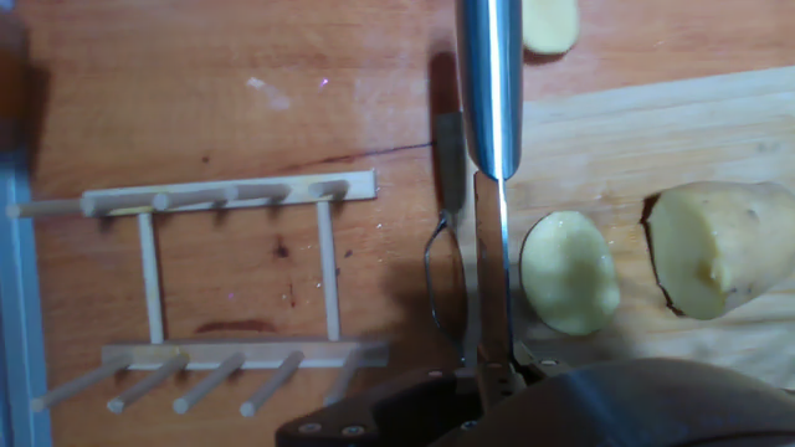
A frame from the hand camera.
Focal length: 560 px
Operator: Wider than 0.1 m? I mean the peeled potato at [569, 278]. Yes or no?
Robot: No.
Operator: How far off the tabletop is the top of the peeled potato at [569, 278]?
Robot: Roughly 0.018 m.
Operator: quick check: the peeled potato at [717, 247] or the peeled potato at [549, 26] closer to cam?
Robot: The peeled potato at [717, 247].
